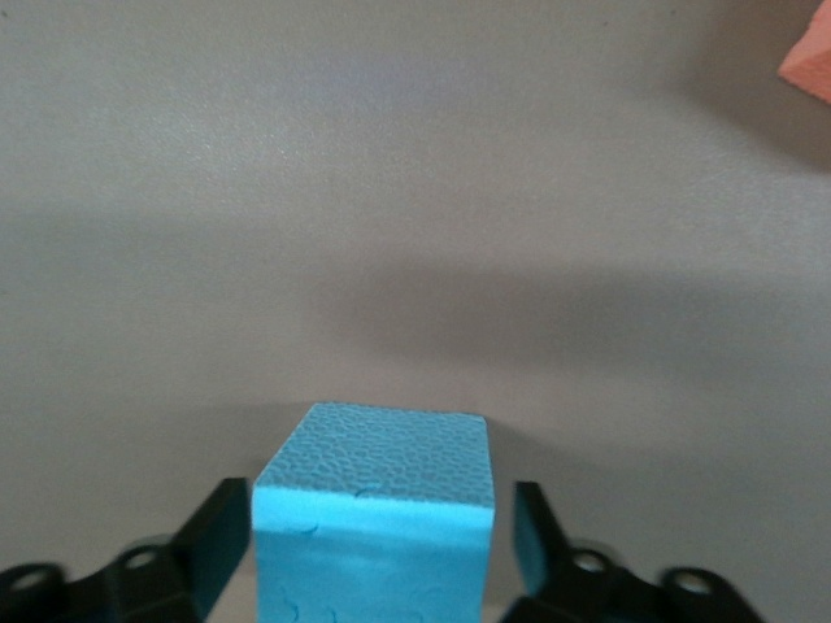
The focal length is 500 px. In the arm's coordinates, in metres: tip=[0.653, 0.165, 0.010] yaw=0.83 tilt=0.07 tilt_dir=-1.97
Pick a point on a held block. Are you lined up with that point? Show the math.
Held block: pixel (374, 521)
Spot straight below the gripper: (385, 496)
Offset right in the image ≈ 0.004 m
Offset up in the image ≈ 0.017 m (measured parallel to the ground, though from here the point appears below the landing spot)
Image right, in the arm's axes = (cos(yaw), sin(yaw)) = (cos(0.83), sin(0.83)) = (0.675, 0.738)
Image up, in the arm's axes = (-sin(yaw), cos(yaw)) = (-0.738, 0.675)
Move = offset right * image right + offset up * image up = 0.004 * (0.675, 0.738) + 0.017 * (-0.738, 0.675) = (-0.010, 0.014) m
Target = tip + move = (0.653, 0.165) + (-0.010, 0.014) = (0.643, 0.179) m
Length of the move = sqrt((-0.010)^2 + 0.014^2) = 0.017 m
Lined up (within 0.02 m)? 0.017 < 0.02, so yes
